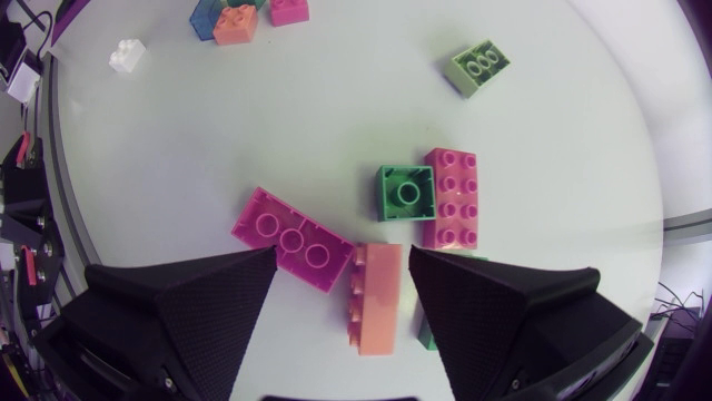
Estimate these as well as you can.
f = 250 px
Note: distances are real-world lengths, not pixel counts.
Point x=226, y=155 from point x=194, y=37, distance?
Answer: 137 millimetres
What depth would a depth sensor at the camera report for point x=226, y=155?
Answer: 159 millimetres
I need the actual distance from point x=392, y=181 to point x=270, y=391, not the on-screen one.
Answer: 169 millimetres
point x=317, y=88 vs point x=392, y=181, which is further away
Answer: Point x=317, y=88
